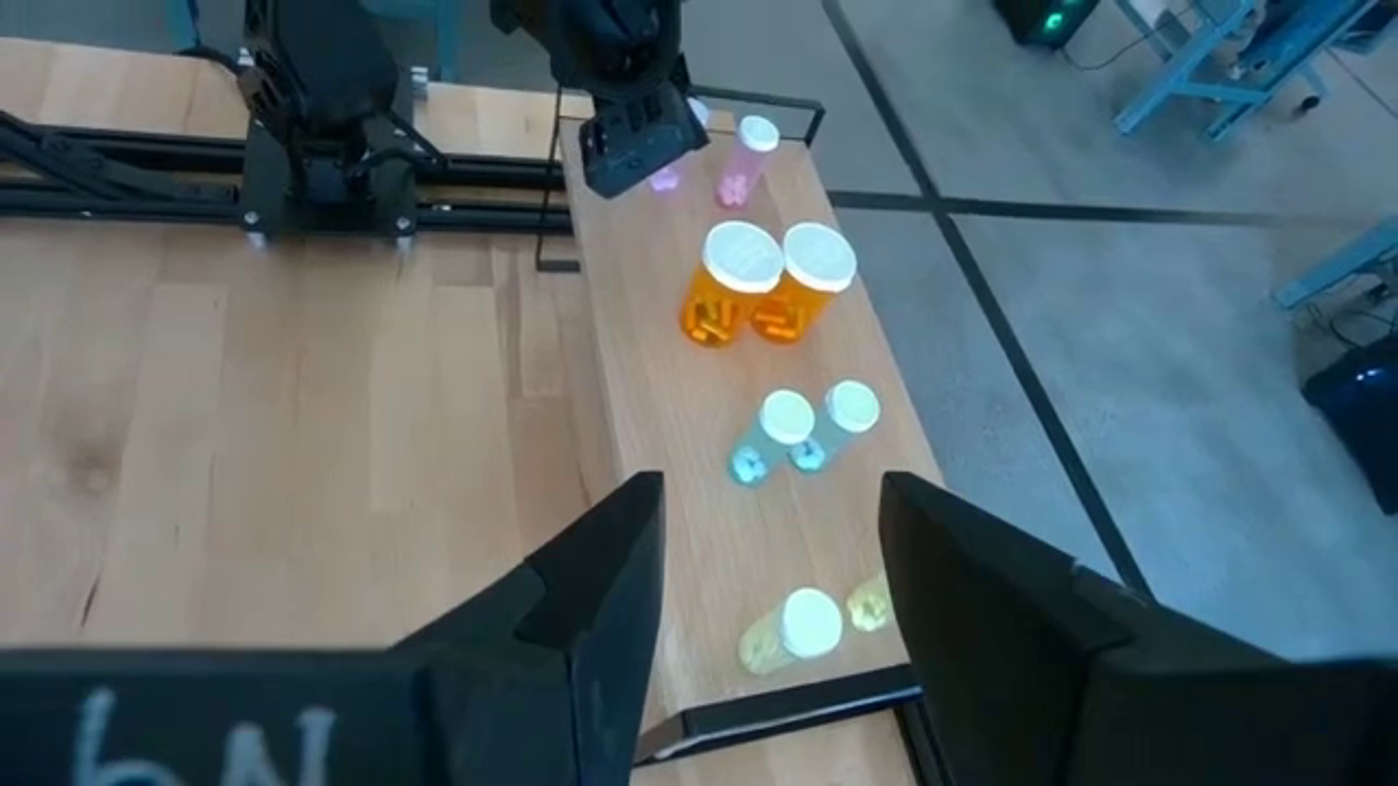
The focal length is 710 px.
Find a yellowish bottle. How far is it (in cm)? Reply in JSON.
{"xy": [798, 632], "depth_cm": 29.0}
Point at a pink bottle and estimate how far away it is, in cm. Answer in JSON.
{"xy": [759, 138], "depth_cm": 46.0}
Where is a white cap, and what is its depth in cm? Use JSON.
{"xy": [745, 263], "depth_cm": 38.9}
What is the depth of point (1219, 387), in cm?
218.0
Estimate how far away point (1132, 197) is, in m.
2.631
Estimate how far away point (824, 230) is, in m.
0.423
